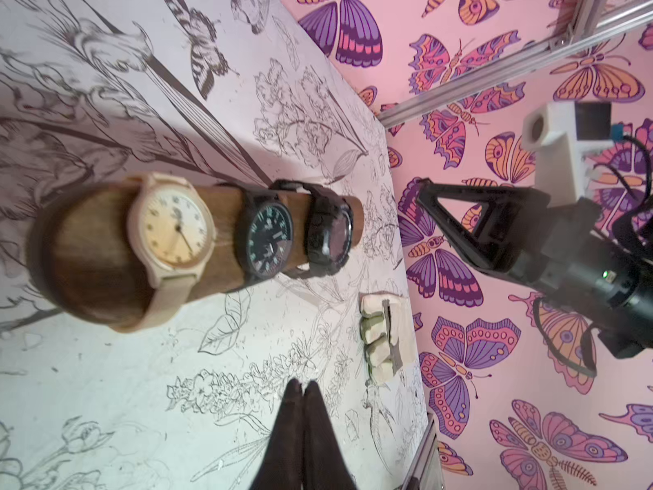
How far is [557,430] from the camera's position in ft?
1.956

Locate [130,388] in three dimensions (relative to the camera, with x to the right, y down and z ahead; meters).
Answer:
(-0.117, 0.080, 0.156)

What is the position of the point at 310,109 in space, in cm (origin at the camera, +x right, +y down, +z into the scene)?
(-2.6, -18.9, 40.5)

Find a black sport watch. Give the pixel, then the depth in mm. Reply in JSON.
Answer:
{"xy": [329, 235], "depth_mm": 187}

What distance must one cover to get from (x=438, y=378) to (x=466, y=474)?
0.198m

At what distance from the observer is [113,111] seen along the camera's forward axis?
6.62 inches

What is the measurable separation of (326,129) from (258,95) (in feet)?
0.519

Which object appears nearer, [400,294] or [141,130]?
[141,130]

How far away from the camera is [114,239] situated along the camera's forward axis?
0.089m

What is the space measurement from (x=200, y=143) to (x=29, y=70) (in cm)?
10.6

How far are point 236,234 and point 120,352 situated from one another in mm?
103

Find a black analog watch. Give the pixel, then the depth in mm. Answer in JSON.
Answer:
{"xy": [269, 237], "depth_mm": 147}

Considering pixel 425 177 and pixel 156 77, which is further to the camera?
pixel 425 177

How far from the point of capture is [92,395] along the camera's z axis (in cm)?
14.0

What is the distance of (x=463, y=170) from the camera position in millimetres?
698

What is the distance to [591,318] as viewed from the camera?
0.778ft

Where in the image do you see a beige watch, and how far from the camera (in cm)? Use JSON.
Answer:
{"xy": [172, 231], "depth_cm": 9.7}

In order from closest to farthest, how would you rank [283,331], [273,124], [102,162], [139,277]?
[139,277], [102,162], [283,331], [273,124]

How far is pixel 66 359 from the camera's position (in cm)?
13.3

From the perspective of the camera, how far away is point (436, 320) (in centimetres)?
71.8
